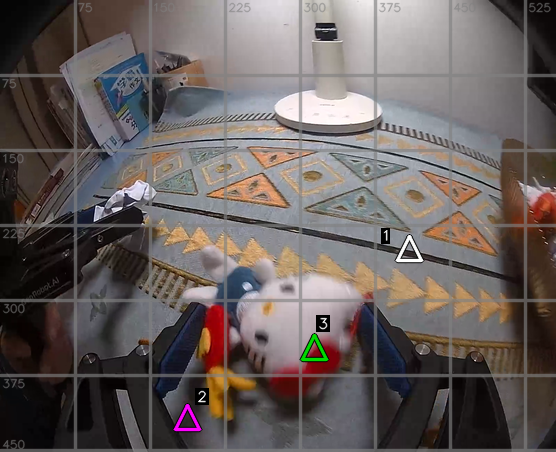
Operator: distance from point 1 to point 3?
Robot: 10.6 centimeters
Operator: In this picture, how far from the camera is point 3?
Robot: 8.0 centimeters
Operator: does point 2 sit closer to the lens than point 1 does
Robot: yes
